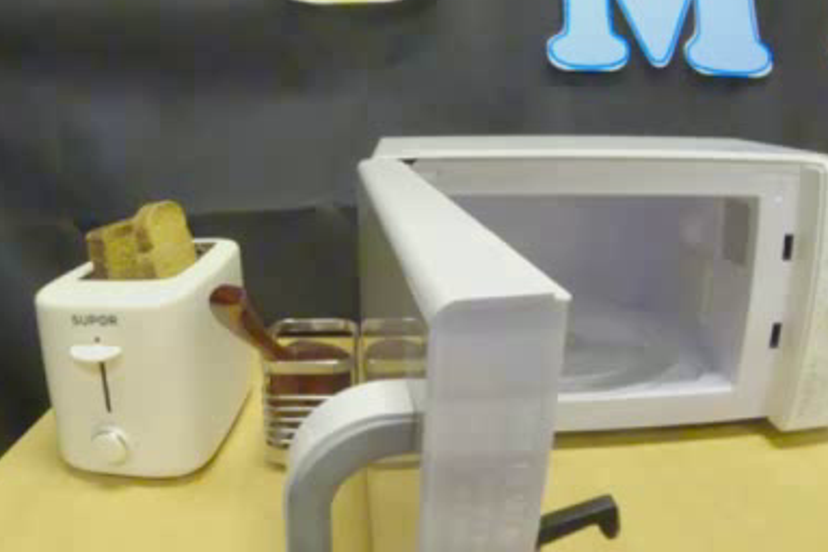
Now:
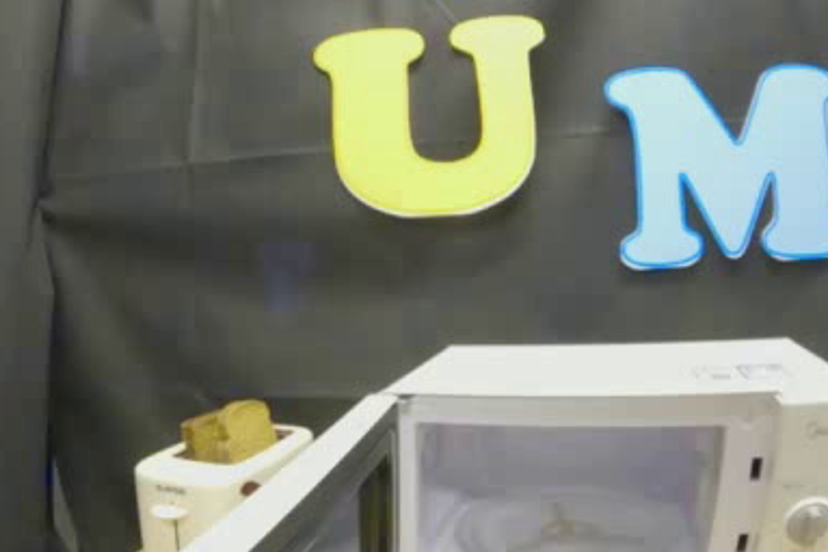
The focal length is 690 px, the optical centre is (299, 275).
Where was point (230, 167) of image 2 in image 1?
out of view
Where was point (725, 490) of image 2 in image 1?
[758, 273]
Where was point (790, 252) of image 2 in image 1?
[711, 66]
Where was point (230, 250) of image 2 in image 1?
[99, 52]
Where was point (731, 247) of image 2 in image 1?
[656, 56]
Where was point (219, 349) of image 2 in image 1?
[90, 166]
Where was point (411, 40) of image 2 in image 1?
out of view
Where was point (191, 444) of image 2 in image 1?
[101, 262]
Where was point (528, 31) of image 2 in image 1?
out of view
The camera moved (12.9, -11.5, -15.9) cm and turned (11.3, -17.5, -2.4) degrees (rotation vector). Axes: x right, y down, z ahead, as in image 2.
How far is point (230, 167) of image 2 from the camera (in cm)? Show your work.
In image 1: out of view, so can't triangulate
Depth ≈ 108.7 cm
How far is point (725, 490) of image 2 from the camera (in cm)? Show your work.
In image 1: (758, 273)
Lens distortion: too large to triangulate
Depth ≈ 49.2 cm
